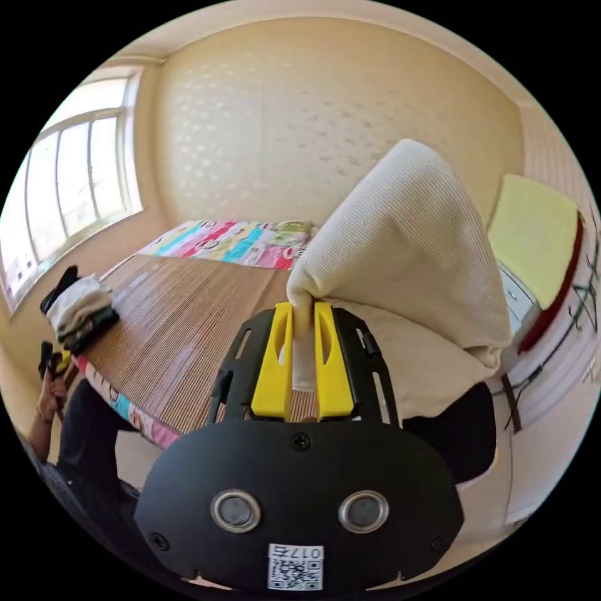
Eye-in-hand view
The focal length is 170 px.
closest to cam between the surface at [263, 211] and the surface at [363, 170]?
surface at [363, 170]
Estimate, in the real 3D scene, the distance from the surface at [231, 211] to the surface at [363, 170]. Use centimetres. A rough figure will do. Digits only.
140
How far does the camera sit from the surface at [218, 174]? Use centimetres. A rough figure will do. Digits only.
141
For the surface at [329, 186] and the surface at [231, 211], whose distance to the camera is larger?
surface at [231, 211]
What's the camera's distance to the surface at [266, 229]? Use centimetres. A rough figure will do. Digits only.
157
